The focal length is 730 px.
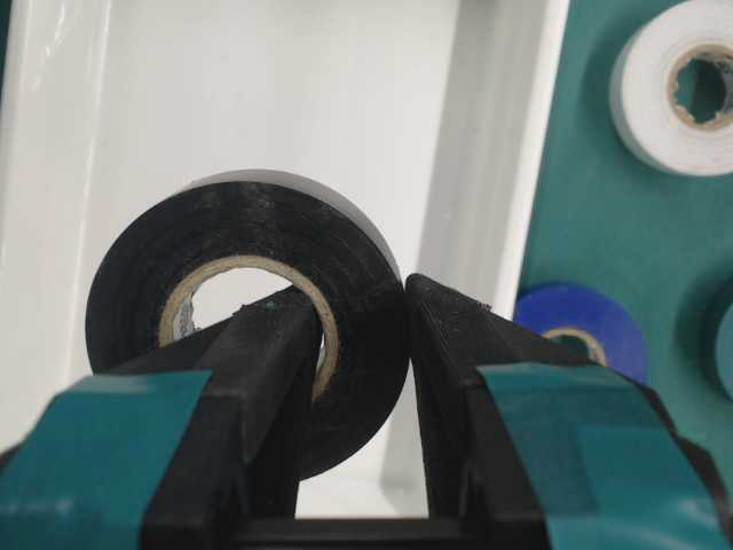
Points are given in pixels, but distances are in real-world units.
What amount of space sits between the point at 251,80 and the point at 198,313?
113 mm

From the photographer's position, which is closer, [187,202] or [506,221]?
[187,202]

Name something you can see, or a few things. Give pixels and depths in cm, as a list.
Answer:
- black tape roll [230,245]: 14.0 cm

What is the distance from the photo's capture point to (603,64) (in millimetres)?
337

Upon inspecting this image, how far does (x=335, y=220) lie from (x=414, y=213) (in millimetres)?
209

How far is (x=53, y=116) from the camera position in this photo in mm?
323

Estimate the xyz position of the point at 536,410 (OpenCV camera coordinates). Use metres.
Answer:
(0.021, 0.017, 0.086)

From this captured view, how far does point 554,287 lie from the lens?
33.2cm

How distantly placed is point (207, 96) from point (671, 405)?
0.266m

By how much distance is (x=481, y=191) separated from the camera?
1.073ft

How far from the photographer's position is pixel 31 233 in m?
0.319

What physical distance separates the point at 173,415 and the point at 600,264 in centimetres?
29.4

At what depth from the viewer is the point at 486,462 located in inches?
3.05

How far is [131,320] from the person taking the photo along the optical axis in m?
0.144

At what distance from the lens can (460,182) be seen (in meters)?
0.341

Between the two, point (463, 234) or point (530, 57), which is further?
point (463, 234)

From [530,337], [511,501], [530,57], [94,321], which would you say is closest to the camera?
[511,501]

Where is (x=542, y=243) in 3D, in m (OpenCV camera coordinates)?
(0.089, -0.012, 0.346)
